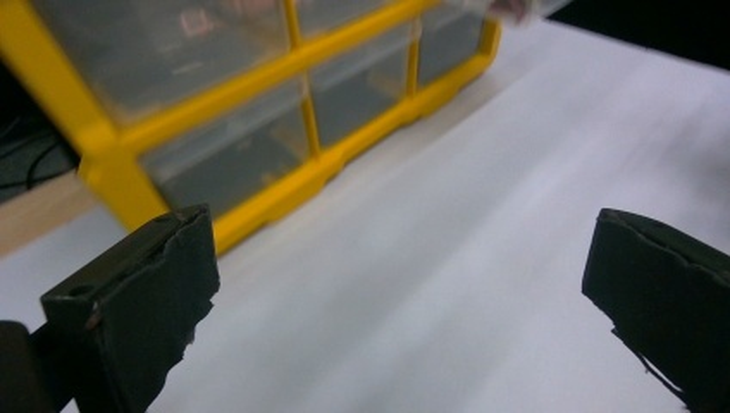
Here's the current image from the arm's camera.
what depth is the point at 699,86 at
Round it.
41 cm
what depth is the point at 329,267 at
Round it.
27 cm
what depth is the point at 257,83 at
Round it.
23 cm
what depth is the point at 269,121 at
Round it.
26 cm
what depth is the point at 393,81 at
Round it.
34 cm
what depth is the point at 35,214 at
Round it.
33 cm
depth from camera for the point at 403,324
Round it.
25 cm
